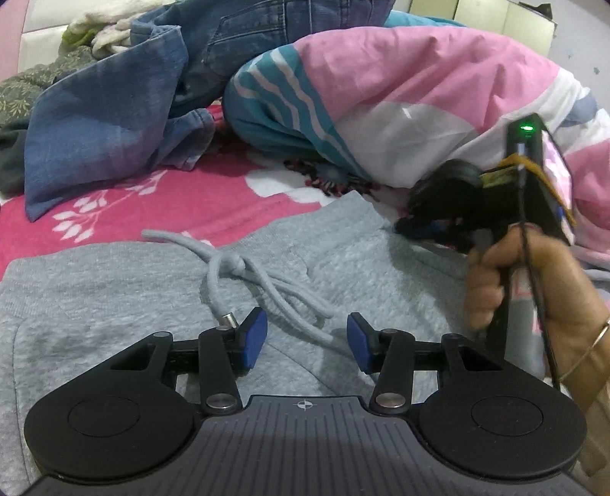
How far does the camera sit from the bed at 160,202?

About 239 millimeters

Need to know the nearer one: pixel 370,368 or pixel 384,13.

Pixel 370,368

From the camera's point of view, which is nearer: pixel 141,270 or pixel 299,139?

Pixel 141,270

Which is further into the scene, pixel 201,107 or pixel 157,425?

Pixel 201,107

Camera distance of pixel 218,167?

About 318 millimeters

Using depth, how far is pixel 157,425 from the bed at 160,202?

About 233 millimeters

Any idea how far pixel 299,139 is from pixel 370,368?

About 280 millimeters

